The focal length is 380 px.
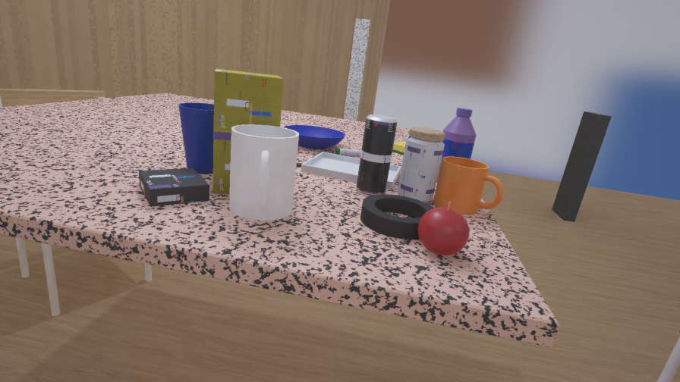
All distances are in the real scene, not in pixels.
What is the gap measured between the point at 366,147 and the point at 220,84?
24.9 centimetres

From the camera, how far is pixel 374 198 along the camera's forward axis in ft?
1.869

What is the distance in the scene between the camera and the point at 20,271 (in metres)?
1.775

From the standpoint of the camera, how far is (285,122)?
1.275 m

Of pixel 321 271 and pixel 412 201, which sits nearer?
pixel 321 271

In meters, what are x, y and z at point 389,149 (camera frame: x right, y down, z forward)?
(0.083, -0.069, 0.631)

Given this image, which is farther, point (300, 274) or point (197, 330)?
point (197, 330)

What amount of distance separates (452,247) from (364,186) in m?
0.236

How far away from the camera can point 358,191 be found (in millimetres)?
668

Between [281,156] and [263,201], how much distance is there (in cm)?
6.5

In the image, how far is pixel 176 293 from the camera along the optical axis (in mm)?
1762

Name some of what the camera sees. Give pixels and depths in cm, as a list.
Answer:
- mug (250, 167): 47.8 cm
- tray (342, 166): 80.6 cm

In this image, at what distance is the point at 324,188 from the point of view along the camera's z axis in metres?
0.661

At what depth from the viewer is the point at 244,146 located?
47.2cm

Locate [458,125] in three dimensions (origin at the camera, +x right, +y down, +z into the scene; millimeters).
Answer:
(235, -130, 743)

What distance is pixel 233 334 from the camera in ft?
5.098

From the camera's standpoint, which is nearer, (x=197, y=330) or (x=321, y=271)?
(x=321, y=271)

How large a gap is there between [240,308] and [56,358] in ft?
2.222
